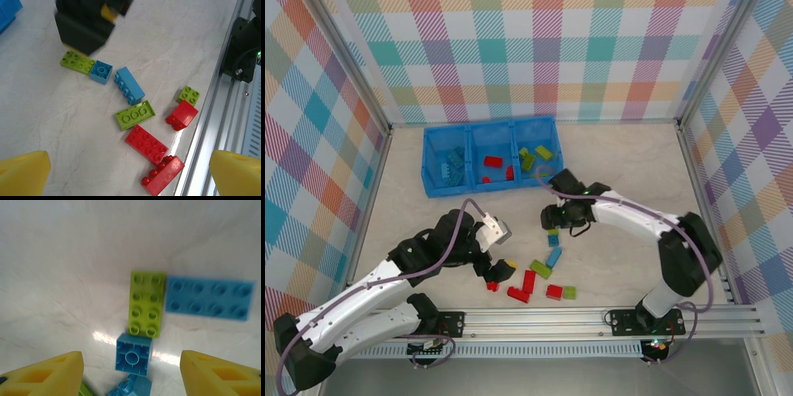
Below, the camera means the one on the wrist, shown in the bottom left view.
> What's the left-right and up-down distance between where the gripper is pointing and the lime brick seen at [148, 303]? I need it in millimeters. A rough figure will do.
right by 16 mm and up by 3 mm
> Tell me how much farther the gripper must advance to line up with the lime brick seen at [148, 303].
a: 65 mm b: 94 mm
a
